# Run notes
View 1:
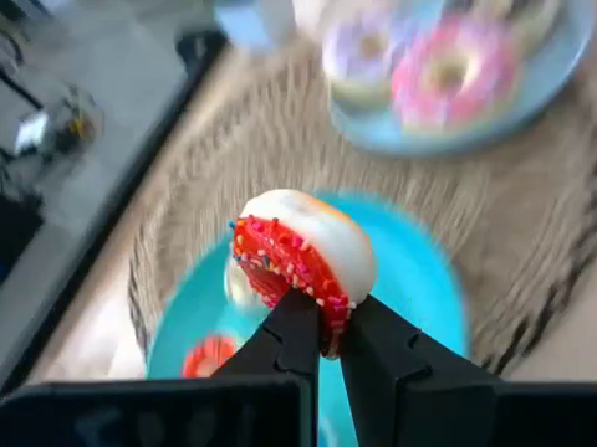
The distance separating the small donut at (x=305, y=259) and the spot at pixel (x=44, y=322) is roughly 0.384 m.
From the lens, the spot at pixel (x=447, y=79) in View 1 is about 0.268 m away.
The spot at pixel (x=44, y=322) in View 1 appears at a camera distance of 0.376 m.
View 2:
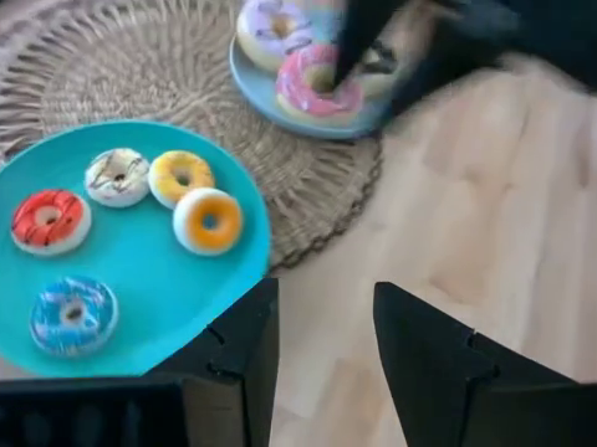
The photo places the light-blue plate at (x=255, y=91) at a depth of 0.382 m.
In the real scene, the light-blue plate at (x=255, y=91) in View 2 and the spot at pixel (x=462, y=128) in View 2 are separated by 0.236 m, point to point.
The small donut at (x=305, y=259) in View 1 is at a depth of 0.091 m.
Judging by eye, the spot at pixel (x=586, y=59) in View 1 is 0.270 m from the camera.
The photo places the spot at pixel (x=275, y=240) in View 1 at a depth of 0.097 m.
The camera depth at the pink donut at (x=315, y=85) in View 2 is 0.381 m.
